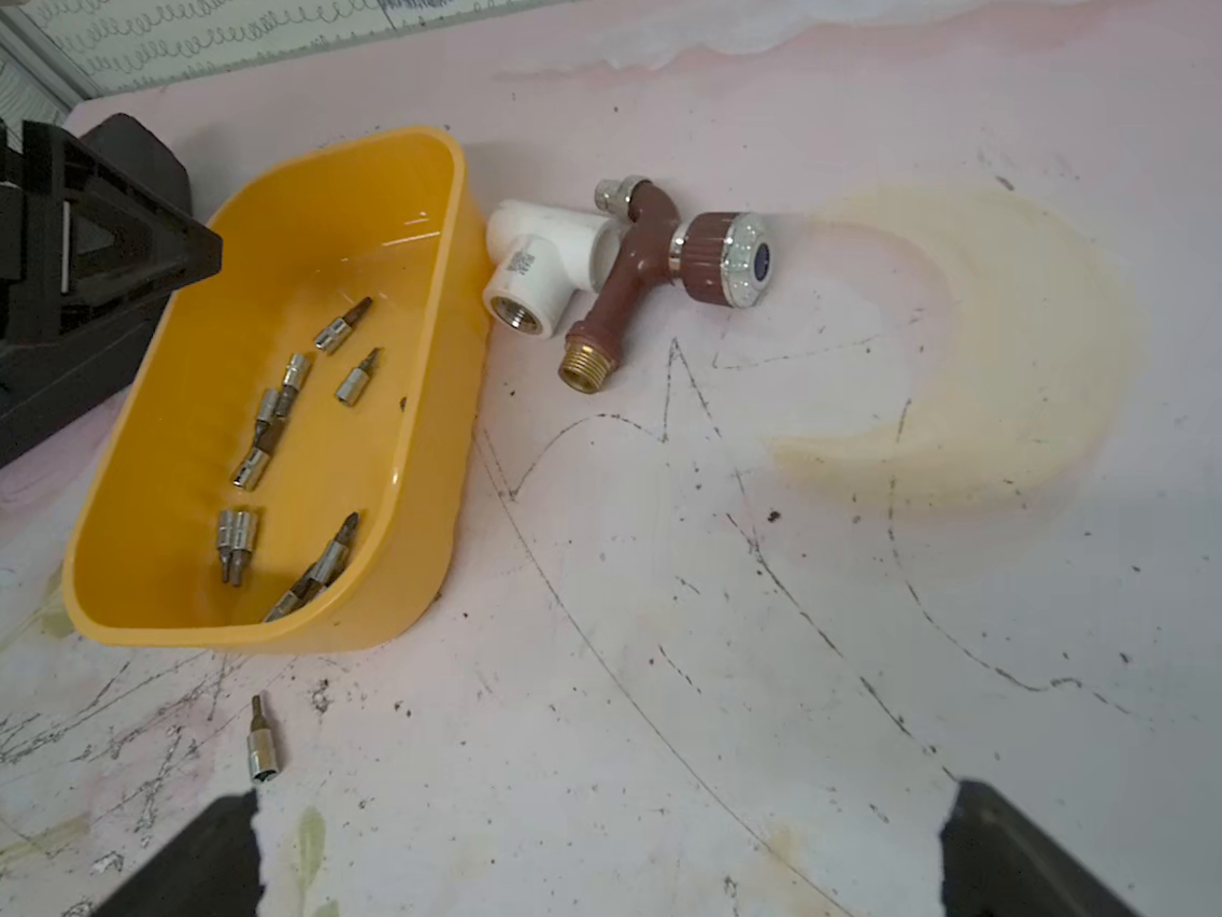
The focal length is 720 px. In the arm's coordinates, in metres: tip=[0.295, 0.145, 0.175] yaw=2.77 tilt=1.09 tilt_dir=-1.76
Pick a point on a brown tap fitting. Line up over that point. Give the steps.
Brown tap fitting: at (713, 251)
Where the gripper would land: (763, 894)
Error right in the picture ≈ 0.011 m (measured in the arm's xy plane; from this camera angle, the point appears left of the landing spot)
Error up in the picture ≈ 0.210 m
Picture right, in the arm's axes = (cos(yaw), sin(yaw)) = (cos(2.77), sin(2.77)) = (-0.932, 0.363)
Picture up, in the arm's axes = (-sin(yaw), cos(yaw)) = (-0.363, -0.932)
Move = error right × picture right + error up × picture up = 0.011 × (-0.932, 0.363) + 0.210 × (-0.363, -0.932) = (-0.086, -0.192) m
New position = tip + move = (0.295, 0.145) + (-0.086, -0.192) = (0.209, -0.047) m
Length of the move = √((-0.086)² + (-0.192)²) = 0.210 m
Lined up already (within 0.02 m)? 0.210 ≥ 0.02, so no
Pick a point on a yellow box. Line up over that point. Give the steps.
Yellow box: at (355, 224)
Where the gripper would land: (763, 894)
Error right in the picture ≈ -0.190 m
Error up in the picture ≈ 0.307 m
Picture right, in the arm's axes = (cos(yaw), sin(yaw)) = (cos(2.77), sin(2.77)) = (-0.932, 0.363)
Picture up, in the arm's axes = (-sin(yaw), cos(yaw)) = (-0.363, -0.932)
Move = error right × picture right + error up × picture up = -0.190 × (-0.932, 0.363) + 0.307 × (-0.363, -0.932) = (0.066, -0.355) m
New position = tip + move = (0.295, 0.145) + (0.066, -0.355) = (0.361, -0.210) m
Length of the move = √(0.066² + (-0.355)²) = 0.361 m
Lined up already (within 0.02 m)? 0.361 ≥ 0.02, so no
